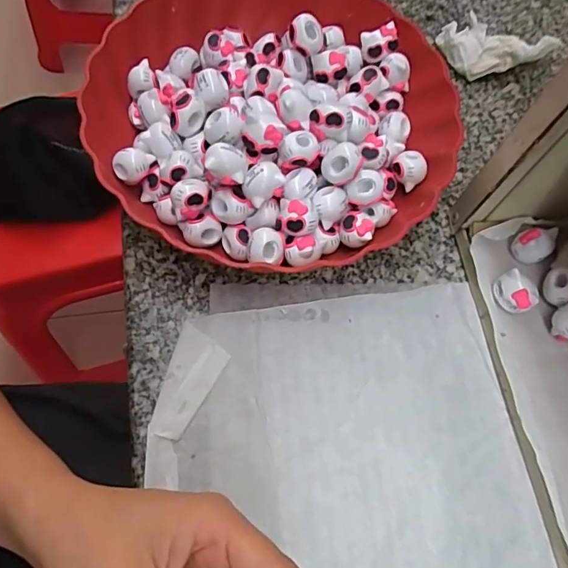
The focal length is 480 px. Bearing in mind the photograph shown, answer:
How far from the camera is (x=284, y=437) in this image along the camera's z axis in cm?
27.8

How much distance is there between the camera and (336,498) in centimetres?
26.7

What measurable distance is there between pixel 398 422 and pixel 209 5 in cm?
33.8

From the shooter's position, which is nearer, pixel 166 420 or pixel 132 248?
pixel 166 420

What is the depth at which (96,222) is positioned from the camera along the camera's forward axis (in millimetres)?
603

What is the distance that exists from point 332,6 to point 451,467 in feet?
1.124

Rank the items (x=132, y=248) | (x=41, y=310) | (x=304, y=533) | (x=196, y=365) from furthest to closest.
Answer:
(x=41, y=310) → (x=132, y=248) → (x=196, y=365) → (x=304, y=533)

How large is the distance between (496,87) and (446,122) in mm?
120

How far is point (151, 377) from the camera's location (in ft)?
0.940

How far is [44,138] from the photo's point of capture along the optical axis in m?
0.577

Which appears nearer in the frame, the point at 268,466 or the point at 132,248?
the point at 268,466

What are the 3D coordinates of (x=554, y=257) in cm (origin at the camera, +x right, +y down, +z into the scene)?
(17.5, -1.6, 32.8)

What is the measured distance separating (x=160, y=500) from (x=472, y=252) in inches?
9.78

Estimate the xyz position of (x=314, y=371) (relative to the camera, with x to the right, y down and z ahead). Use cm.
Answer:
(1.8, 5.4, 29.5)

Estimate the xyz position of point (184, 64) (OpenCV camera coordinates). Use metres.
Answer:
(-0.077, -0.164, 0.370)

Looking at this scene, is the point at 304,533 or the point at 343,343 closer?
the point at 304,533

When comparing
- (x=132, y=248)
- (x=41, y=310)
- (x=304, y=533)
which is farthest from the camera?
(x=41, y=310)

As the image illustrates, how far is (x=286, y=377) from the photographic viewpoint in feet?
0.955

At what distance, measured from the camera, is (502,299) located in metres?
0.309

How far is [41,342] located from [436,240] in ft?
1.958

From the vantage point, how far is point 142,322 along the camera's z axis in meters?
0.300

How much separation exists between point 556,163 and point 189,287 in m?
0.224

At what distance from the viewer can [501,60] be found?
1.346ft
